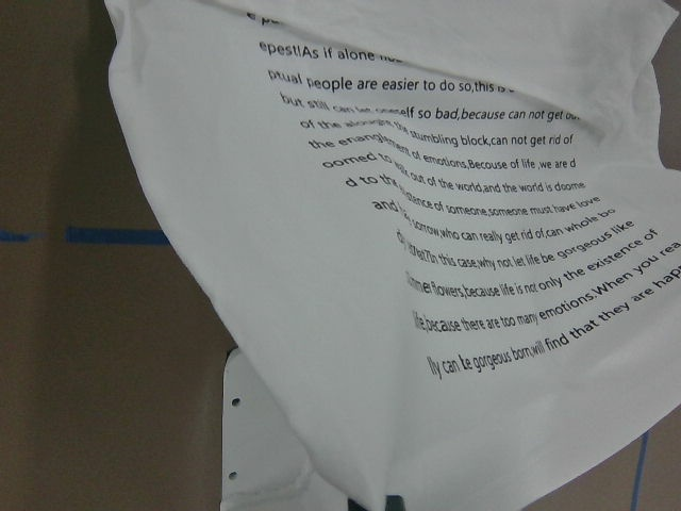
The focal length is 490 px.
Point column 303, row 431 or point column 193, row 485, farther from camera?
point column 193, row 485
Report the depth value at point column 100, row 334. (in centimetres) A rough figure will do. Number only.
34
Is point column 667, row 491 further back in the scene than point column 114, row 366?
yes
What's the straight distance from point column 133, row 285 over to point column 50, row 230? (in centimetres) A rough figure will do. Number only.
6
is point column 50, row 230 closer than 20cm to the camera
no
